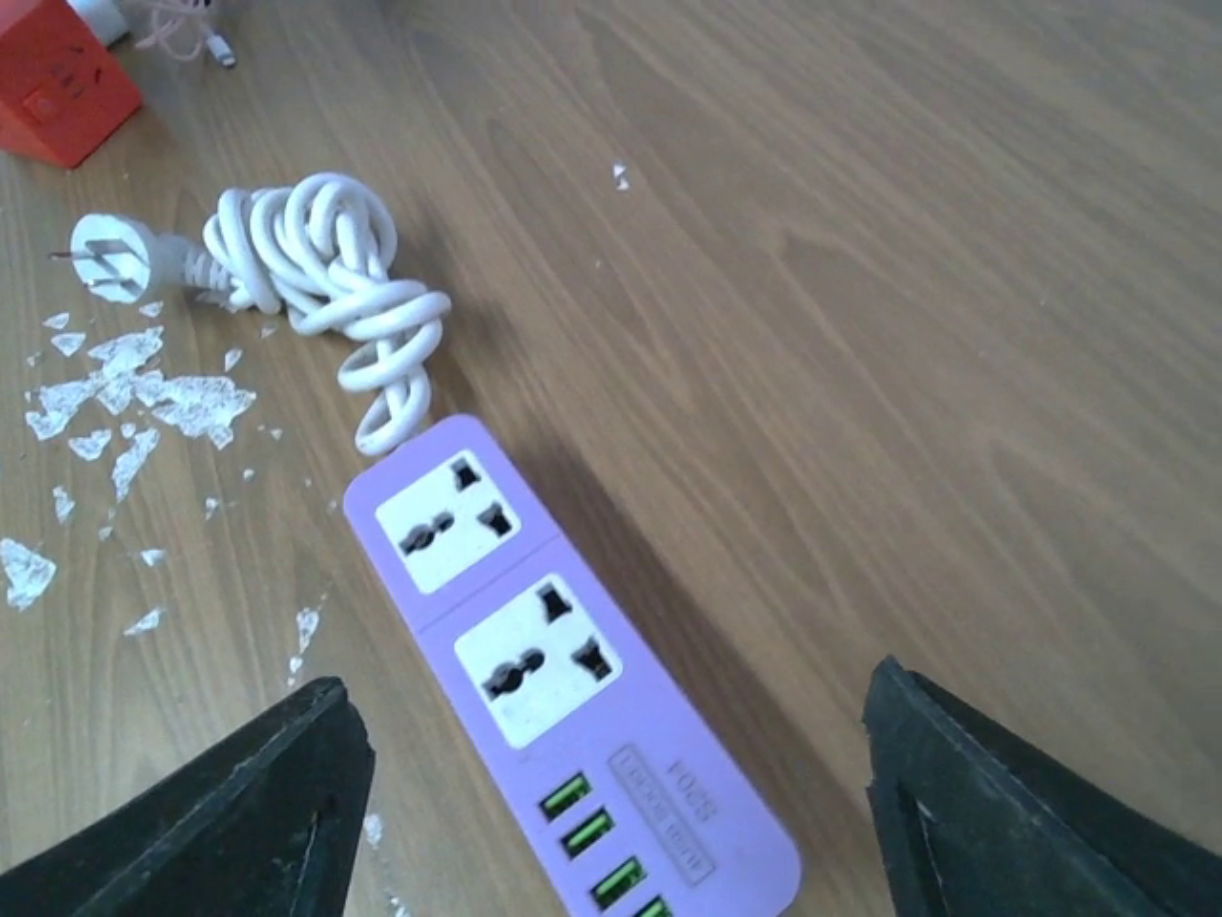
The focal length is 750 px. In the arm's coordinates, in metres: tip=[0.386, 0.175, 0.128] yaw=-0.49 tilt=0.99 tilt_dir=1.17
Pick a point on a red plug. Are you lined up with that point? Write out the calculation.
Red plug: at (65, 94)
Spot straight below the gripper: (673, 796)
Offset right in the image ≈ -0.288 m
Offset up in the image ≈ 0.326 m
Image right, in the arm's axes = (cos(yaw), sin(yaw)) = (cos(-0.49), sin(-0.49)) = (0.882, -0.471)
Image up, in the arm's axes = (-sin(yaw), cos(yaw)) = (0.471, 0.882)
Move = offset right × image right + offset up × image up = -0.288 × (0.882, -0.471) + 0.326 × (0.471, 0.882) = (-0.100, 0.423) m
Goal = tip + move = (0.386, 0.175) + (-0.100, 0.423) = (0.286, 0.598) m
Distance to move = √((-0.100)² + 0.423²) = 0.435 m
Lined up (within 0.02 m)? 0.435 ≥ 0.02, so no
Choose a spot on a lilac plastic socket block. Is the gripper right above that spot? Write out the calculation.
Lilac plastic socket block: at (566, 705)
Spot straight below the gripper: (673, 796)
Offset right in the image ≈ -0.025 m
Offset up in the image ≈ 0.022 m
Image right, in the arm's axes = (cos(yaw), sin(yaw)) = (cos(-0.49), sin(-0.49)) = (0.882, -0.471)
Image up, in the arm's axes = (-sin(yaw), cos(yaw)) = (0.471, 0.882)
Move = offset right × image right + offset up × image up = -0.025 × (0.882, -0.471) + 0.022 × (0.471, 0.882) = (-0.012, 0.031) m
Goal = tip + move = (0.386, 0.175) + (-0.012, 0.031) = (0.374, 0.206) m
Distance to move = √((-0.012)² + 0.031²) = 0.033 m
Lined up (within 0.02 m)? 0.033 ≥ 0.02, so no
